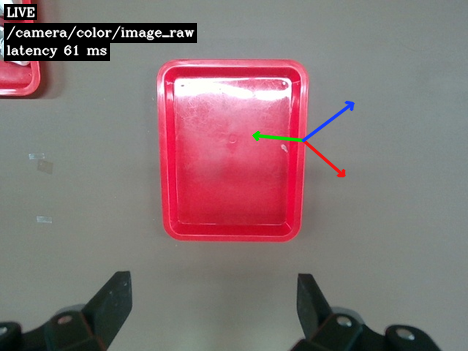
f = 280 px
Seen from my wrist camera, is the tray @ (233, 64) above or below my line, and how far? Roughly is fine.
Up: 213 mm
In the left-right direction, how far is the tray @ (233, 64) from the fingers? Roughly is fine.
Right: 10 mm
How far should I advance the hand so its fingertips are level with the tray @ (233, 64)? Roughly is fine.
349 mm
